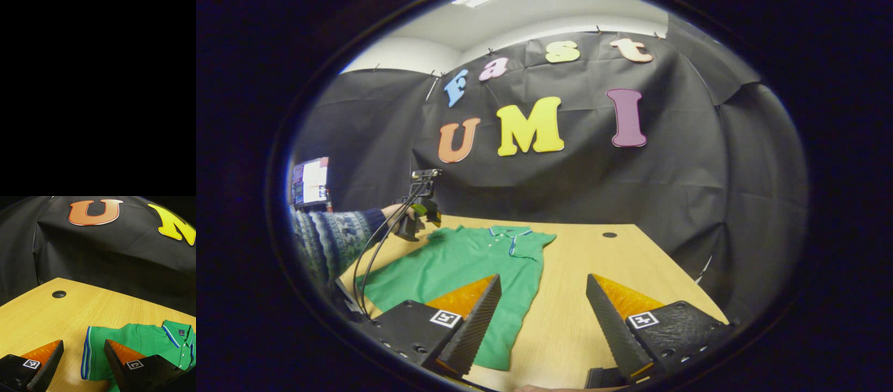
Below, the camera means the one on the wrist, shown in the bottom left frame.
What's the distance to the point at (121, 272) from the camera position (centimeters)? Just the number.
32.8
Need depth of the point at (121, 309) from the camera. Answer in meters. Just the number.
0.268
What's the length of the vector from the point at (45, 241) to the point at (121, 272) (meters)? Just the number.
0.458
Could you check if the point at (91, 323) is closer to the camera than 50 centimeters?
yes
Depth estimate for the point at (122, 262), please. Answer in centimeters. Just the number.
30.2
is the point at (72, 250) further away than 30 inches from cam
no
